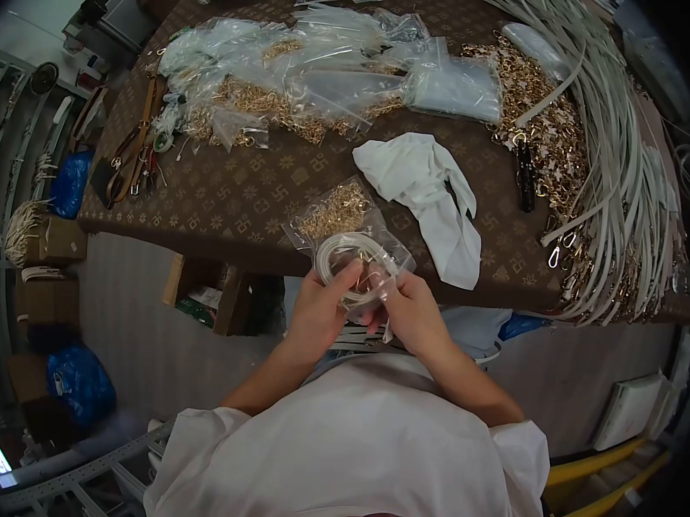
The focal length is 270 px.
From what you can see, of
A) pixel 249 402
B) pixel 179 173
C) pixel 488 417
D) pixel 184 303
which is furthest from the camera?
pixel 184 303

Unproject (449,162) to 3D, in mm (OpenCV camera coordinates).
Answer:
(135, -121, 304)

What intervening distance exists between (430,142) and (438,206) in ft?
0.285

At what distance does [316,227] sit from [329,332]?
131mm

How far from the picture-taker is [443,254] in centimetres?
30.4

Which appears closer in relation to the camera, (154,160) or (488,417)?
(488,417)

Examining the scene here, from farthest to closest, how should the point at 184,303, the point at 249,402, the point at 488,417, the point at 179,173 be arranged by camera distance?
the point at 184,303 > the point at 179,173 > the point at 249,402 > the point at 488,417

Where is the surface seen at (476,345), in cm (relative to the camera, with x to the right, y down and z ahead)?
(26.5, 17.1, 46.2)

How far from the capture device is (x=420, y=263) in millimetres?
313

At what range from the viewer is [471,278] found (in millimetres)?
304

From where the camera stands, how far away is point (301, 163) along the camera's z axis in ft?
1.145

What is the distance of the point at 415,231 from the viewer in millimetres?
319

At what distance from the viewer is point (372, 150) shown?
30.4 cm

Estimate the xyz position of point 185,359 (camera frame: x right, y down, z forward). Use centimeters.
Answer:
(-84.3, 54.9, 116.1)

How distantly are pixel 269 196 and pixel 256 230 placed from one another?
0.051 metres

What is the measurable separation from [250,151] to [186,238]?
0.584ft

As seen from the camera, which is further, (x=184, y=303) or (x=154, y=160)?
(x=184, y=303)

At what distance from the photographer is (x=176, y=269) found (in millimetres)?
979

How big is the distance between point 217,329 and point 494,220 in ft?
3.225

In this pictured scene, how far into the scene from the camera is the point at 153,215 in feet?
1.257

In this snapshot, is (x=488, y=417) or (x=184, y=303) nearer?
(x=488, y=417)

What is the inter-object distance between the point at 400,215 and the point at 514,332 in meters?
0.963

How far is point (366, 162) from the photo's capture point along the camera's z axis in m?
0.303
